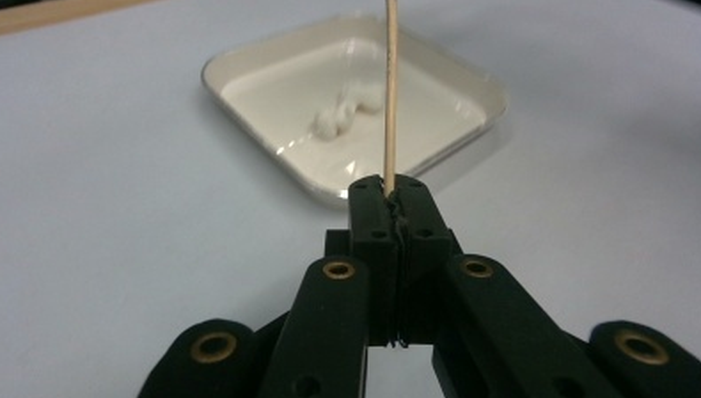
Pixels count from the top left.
> What distance separates the spot at (71, 382) from the camera?
~13.7 centimeters
> If I drew a straight line from the spot at (524, 68) to the spot at (224, 222), how long would it be?
~25.5 centimeters
> How far is it from the spot at (71, 382) over to the spot at (563, 263)?
~21.1 centimeters
> Need to know how much deeper the spot at (414, 66) is than the spot at (25, 175).
~8.4 centimeters
> Given 50 centimeters, is the spot at (524, 68) nearer the camera than that?
Yes
> What's the camera's distance to the spot at (47, 121)?
~22.5 centimeters
> Where along the depth axis is the spot at (563, 263), counting from the camera?
~18.5 centimeters
